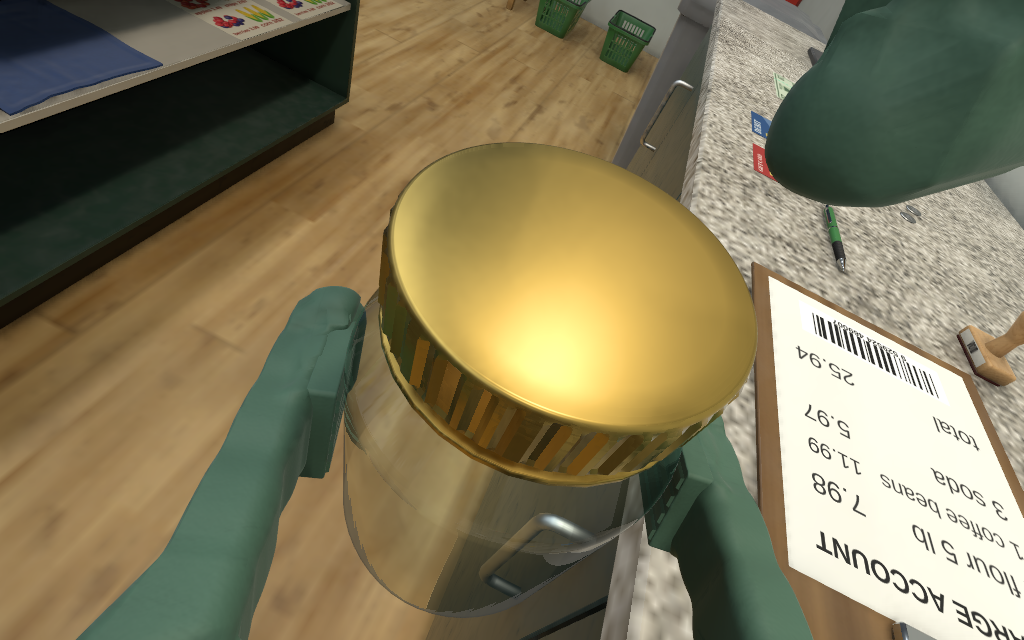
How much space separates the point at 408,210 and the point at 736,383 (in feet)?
0.19

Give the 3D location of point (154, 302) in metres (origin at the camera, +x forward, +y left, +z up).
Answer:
(1.218, 0.867, 0.042)

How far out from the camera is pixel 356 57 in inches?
91.22

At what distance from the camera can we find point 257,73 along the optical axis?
1.76 m

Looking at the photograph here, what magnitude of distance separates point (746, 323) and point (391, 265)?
0.192 feet

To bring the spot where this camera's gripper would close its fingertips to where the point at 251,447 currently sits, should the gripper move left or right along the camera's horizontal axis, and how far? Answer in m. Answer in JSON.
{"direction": "left", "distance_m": 0.040}

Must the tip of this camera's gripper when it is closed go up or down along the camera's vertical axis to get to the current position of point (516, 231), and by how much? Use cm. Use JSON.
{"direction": "up", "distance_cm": 3.1}

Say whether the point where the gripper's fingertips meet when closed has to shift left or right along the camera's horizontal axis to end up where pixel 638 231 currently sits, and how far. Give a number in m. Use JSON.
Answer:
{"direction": "right", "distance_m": 0.025}

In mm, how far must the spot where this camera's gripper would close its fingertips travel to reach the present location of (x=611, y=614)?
177

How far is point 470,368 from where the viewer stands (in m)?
0.06

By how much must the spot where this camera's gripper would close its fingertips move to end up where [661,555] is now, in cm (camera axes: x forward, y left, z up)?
(11.5, -7.6, -10.1)

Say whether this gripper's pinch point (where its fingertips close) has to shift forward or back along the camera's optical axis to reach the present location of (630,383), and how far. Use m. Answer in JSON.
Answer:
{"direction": "back", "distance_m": 0.065}

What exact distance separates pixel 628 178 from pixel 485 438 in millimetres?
62

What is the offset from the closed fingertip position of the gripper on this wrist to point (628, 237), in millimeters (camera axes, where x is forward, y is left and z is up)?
(-44, -22, 31)

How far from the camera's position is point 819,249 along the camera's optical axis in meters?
0.54

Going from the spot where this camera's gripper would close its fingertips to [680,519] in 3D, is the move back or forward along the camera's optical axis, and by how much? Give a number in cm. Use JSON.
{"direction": "back", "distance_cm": 2.9}

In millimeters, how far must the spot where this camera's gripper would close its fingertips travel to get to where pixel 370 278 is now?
1434

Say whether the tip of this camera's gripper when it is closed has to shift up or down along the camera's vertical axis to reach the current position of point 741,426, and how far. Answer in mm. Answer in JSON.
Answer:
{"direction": "down", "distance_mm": 53}

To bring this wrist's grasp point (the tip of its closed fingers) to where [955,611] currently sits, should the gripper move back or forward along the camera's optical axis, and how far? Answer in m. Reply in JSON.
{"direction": "forward", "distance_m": 0.149}

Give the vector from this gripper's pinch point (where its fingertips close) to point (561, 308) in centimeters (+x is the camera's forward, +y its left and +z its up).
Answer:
(-6.0, -0.9, 1.8)
